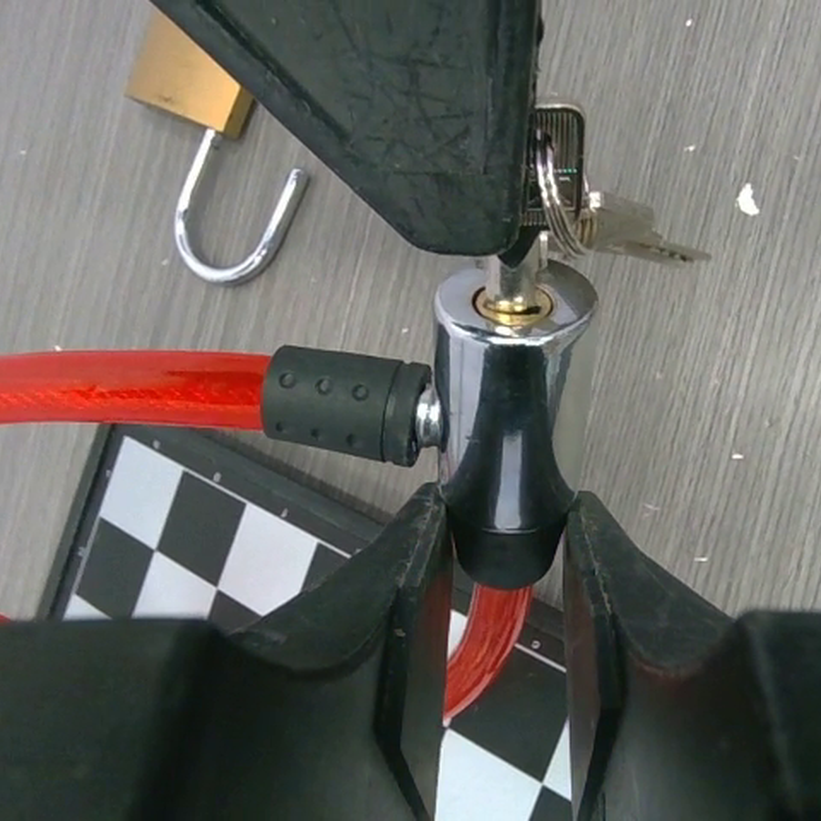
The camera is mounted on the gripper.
The estimated width of the cylinder at [513, 366] is 2 centimetres.
Along the camera's viewing axis, the cylinder at [513, 366] is 10 centimetres out.
